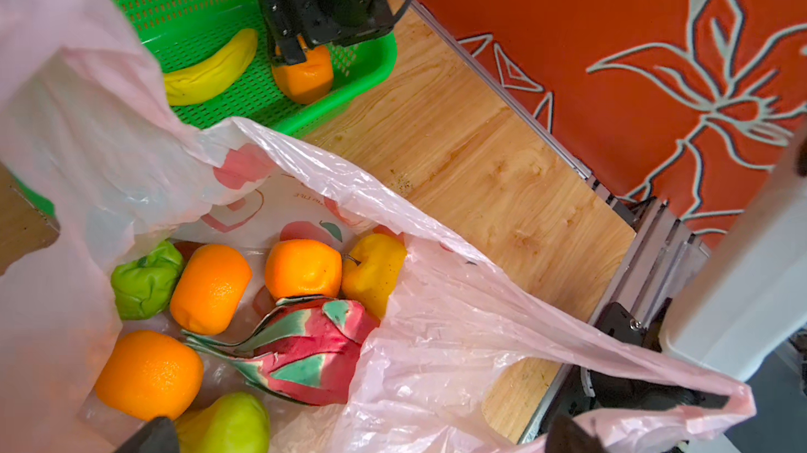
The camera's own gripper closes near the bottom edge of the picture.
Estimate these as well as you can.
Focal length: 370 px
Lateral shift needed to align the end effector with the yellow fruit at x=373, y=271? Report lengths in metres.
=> right by 0.017
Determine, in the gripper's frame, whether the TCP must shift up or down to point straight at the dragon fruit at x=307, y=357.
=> down
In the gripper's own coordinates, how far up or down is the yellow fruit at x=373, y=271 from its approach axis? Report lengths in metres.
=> down by 0.104
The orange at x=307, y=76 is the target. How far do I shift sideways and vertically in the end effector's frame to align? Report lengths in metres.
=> left by 0.054, up by 0.039
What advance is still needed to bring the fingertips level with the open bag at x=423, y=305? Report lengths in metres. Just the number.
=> 0.164
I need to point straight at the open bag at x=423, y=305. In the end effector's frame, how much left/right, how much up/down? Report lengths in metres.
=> right by 0.052, down by 0.091
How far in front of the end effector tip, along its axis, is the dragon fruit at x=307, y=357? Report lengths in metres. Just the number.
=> 0.157
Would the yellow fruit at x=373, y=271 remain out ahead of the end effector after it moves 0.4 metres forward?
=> no
